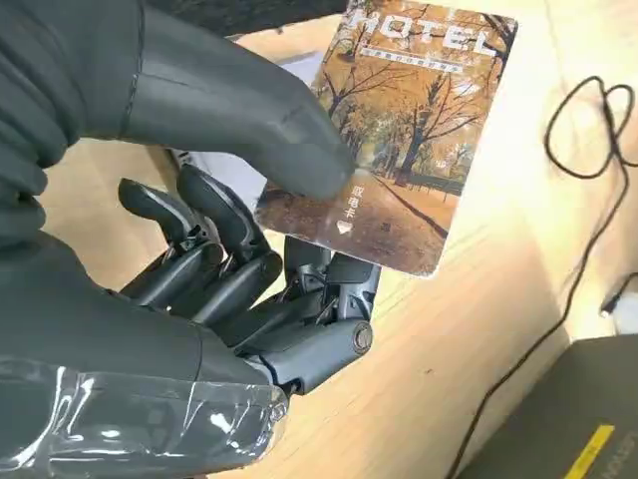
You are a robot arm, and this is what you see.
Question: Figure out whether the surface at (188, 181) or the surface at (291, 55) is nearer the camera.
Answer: The surface at (188, 181).

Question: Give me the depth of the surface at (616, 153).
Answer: Roughly 53.5 cm.

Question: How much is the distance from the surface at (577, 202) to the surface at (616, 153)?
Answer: Roughly 11.1 cm.

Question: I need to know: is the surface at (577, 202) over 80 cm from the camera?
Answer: No.

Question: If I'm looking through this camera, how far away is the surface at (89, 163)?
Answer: Roughly 22.4 cm.

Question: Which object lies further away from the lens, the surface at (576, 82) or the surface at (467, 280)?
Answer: The surface at (576, 82).

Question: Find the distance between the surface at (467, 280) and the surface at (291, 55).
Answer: Roughly 24.7 cm.

